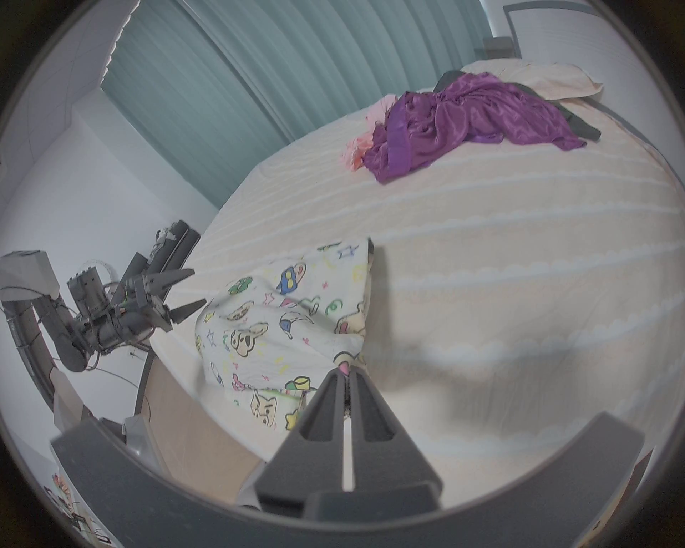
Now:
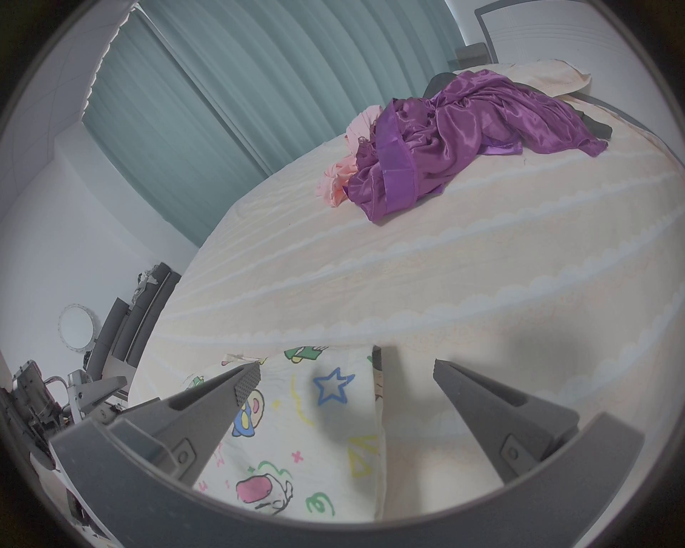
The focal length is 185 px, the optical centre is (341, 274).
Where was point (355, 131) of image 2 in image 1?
[374, 114]
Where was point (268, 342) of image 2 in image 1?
[302, 253]
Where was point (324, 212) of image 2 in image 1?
[345, 175]
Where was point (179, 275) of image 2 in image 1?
[198, 231]
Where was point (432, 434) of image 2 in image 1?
[397, 285]
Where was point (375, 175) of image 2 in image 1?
[383, 150]
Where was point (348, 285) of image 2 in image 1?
[358, 217]
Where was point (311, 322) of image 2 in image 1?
[333, 238]
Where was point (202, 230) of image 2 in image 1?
[222, 191]
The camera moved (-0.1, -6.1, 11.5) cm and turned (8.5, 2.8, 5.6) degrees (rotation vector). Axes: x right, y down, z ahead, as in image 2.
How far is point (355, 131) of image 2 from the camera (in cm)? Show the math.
Same point in image 1: (374, 114)
Lens distortion: too large to triangulate
Depth ≈ 29.4 cm
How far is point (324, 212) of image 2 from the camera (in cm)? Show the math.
Same point in image 1: (345, 175)
Lens distortion: too large to triangulate
Depth ≈ 32.2 cm
